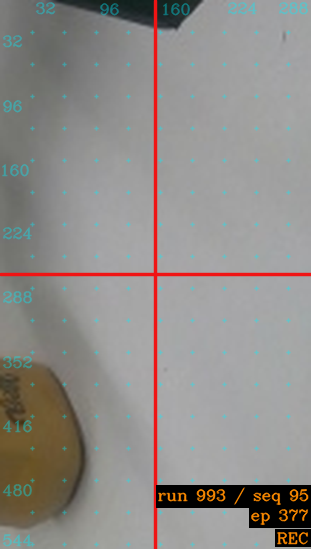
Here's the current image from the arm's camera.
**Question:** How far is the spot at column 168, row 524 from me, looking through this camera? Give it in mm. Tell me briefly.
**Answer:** I'd say 222mm.

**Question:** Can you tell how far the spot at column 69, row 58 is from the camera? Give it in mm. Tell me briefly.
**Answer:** The camera is 332mm from the spot at column 69, row 58.

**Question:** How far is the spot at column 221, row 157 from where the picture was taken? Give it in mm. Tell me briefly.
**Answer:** Looks like 226mm.

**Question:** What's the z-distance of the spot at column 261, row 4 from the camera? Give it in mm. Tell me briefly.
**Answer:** The depth is 220mm.

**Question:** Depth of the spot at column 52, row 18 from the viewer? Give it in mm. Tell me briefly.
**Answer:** Maybe 355mm.

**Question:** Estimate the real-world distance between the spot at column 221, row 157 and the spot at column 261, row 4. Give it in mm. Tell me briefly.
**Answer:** They're about 50mm apart.

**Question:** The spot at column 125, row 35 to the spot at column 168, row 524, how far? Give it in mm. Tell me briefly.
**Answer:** 212mm or so.

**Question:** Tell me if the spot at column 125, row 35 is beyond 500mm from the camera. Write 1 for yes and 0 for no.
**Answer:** 0

